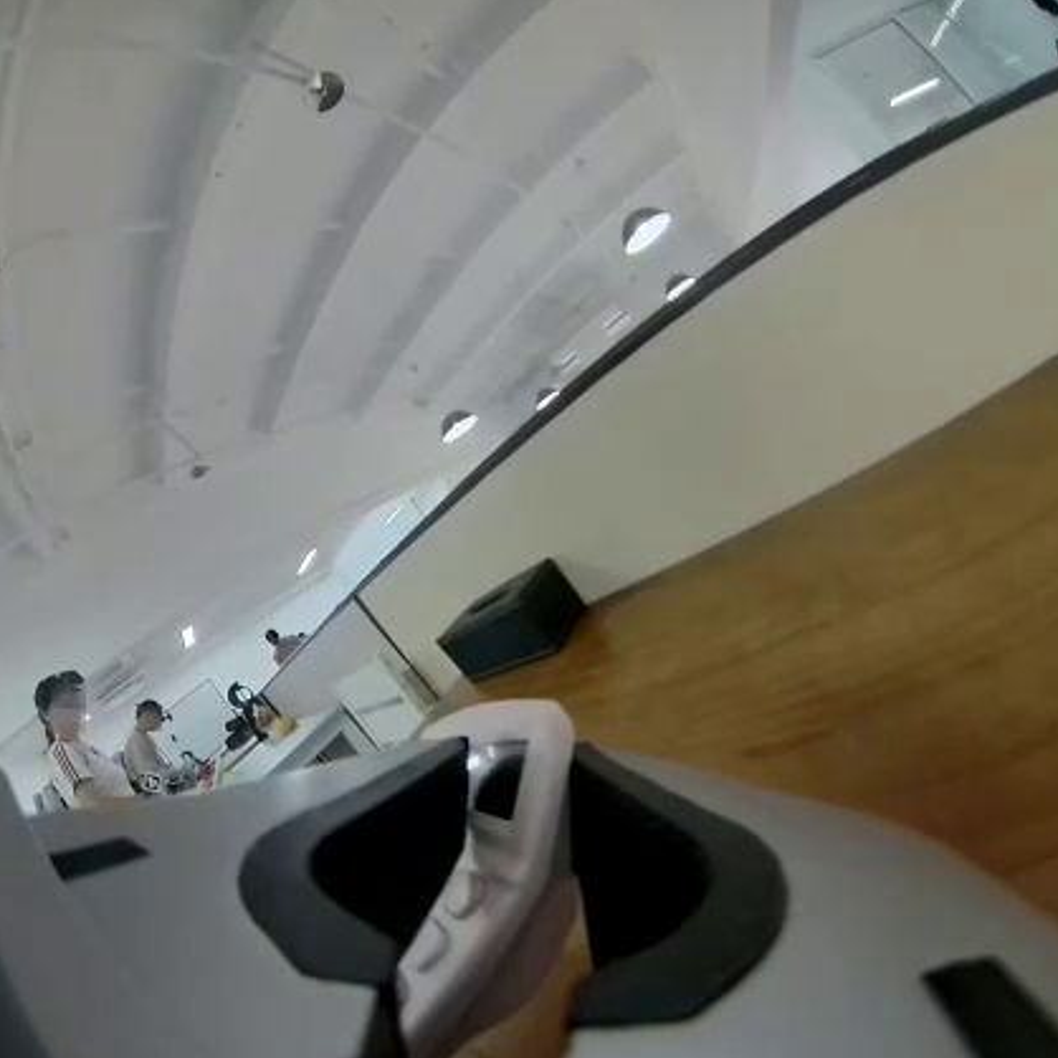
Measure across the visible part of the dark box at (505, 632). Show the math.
True span ≈ 22.5 cm
Endpoints: (454, 664), (574, 589)
Span in pixels = sqrt((574 - 454)^2 + (664 - 589)^2) = 142 px
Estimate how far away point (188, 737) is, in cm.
338.6
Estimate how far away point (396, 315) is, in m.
3.682
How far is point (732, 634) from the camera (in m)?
0.295
